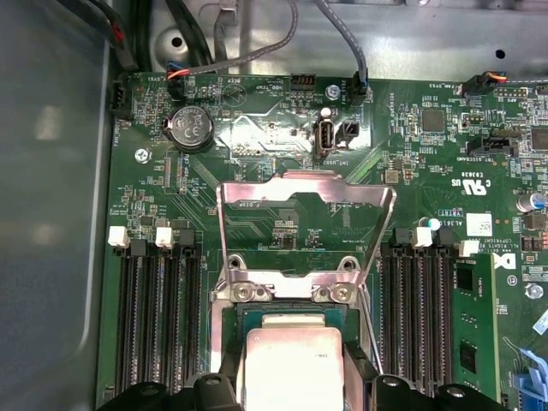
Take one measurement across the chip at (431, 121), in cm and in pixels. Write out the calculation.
Real size ≈ 1.1 cm
Edge pixels: (422, 121), (443, 121)
Size in the image = 443 - 422 = 21 px
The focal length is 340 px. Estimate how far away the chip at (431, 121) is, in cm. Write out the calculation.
Distance from the camera = focal length · real size / size in the image = 340 · 1.1 / 21 = 17.8 cm
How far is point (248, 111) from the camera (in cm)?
17.1
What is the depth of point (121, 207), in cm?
16.4
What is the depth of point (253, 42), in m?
0.190
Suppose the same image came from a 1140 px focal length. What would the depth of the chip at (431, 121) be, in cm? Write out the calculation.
Distance from the camera = focal length · real size / size in the image = 1140 · 1.1 / 21 = 59.7 cm
